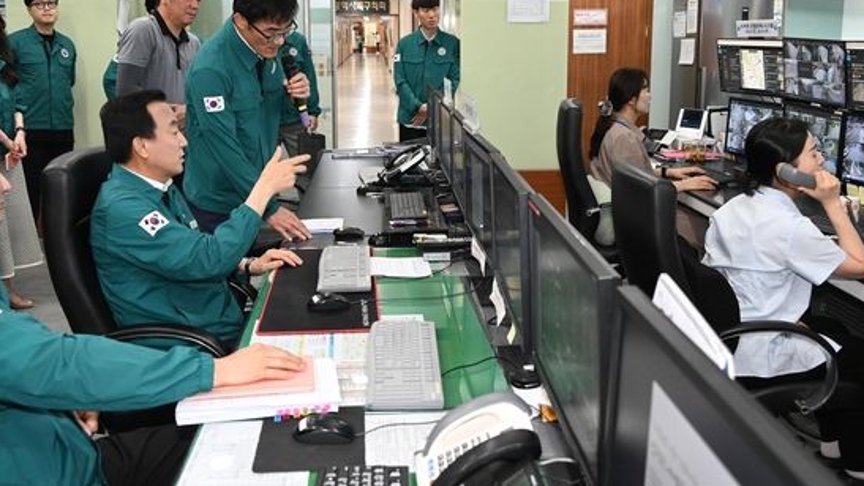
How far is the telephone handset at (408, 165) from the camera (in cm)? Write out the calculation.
Endpoints: (379, 176), (431, 149)
Physical size ≈ 29.0 cm
Apparent size = √((431 - 379)² + (176 - 149)²) = 59 px
Focal length ≈ 770 px
Distance = focal length × physical size / apparent size = 770 × 29.0 / 59 = 378.5 cm
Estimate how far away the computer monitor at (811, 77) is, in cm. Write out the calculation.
Endpoints: (815, 39), (815, 102)
Physical size ≈ 28.8 cm
Apparent size = 102 - 39 = 63 px
Distance = focal length × physical size / apparent size = 770 × 28.8 / 63 = 352.0 cm
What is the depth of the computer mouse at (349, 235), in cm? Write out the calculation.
Endpoints: (333, 234), (365, 234)
Physical size ≈ 11.4 cm
Apparent size = 365 - 333 = 32 px
Distance = focal length × physical size / apparent size = 770 × 11.4 / 32 = 274.3 cm
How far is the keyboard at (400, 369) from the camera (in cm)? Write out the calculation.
Endpoints: (404, 316), (404, 411)
Physical size ≈ 20.3 cm
Apparent size = 411 - 316 = 95 px
Distance = focal length × physical size / apparent size = 770 × 20.3 / 95 = 164.5 cm
